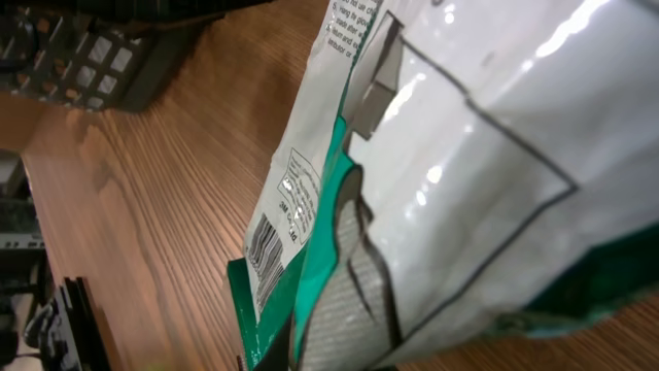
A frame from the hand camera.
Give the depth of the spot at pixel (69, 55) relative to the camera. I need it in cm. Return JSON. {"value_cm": 33.7}
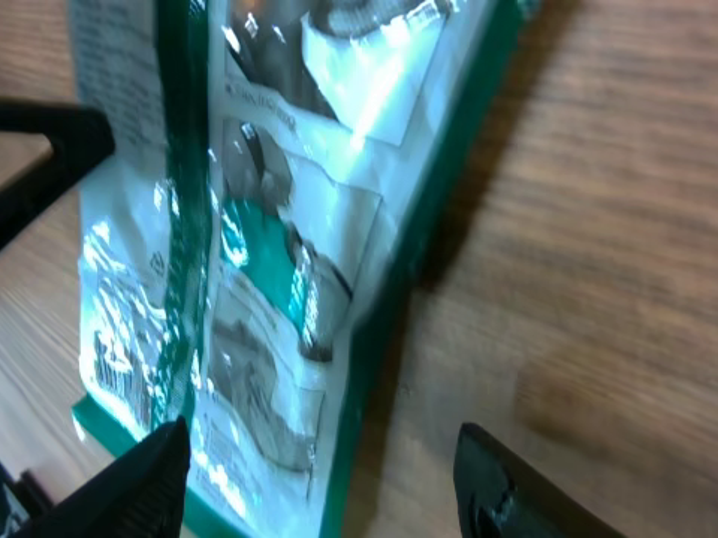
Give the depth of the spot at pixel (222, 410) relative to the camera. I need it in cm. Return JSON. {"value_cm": 15.1}
